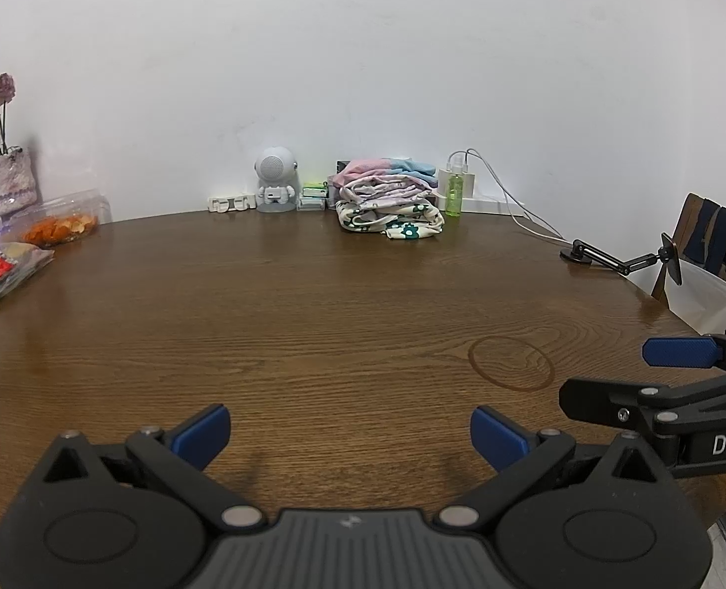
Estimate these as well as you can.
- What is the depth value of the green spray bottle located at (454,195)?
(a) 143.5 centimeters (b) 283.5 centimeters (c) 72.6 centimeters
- c
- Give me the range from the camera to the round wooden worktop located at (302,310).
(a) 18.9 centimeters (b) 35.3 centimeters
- b
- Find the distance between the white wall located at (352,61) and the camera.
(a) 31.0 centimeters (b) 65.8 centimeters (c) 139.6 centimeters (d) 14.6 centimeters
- b
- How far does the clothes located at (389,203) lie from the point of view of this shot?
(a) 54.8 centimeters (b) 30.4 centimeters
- a
